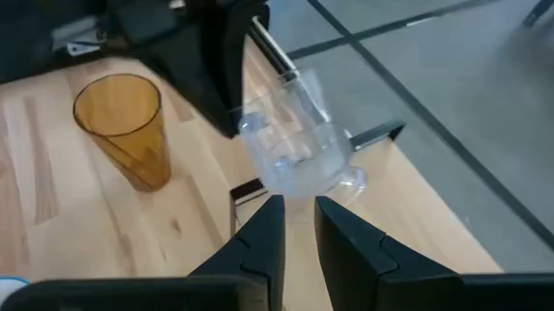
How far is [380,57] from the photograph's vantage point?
2.046 m

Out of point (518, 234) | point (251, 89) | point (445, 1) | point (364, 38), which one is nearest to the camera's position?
point (251, 89)

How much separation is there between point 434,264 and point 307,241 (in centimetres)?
23.4

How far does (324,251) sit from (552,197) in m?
2.056

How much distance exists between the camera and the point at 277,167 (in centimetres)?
17.4

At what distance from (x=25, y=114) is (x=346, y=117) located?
146.6cm

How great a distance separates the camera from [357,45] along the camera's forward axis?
209.0cm

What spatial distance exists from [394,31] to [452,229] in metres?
2.221

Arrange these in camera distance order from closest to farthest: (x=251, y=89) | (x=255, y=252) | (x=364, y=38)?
1. (x=255, y=252)
2. (x=251, y=89)
3. (x=364, y=38)

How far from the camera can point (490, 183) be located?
1.603 m

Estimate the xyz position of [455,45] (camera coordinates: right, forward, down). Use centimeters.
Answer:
(125.7, 220.9, -77.9)

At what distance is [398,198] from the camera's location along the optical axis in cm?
32.6

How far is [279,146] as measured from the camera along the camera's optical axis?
0.172m

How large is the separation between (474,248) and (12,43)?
368 mm

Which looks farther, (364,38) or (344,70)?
(364,38)

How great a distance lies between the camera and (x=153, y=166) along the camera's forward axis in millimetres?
404

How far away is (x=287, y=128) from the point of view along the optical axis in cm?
17.1

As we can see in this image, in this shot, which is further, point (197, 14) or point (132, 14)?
point (197, 14)

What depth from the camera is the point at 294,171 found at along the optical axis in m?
0.174

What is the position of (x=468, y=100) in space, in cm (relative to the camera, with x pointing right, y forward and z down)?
(116.6, 191.7, -33.8)

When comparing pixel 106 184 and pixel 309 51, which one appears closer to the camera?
pixel 106 184

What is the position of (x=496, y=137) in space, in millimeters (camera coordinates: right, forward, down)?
(1242, 1778, -105)

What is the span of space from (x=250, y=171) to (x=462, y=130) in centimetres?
169.1
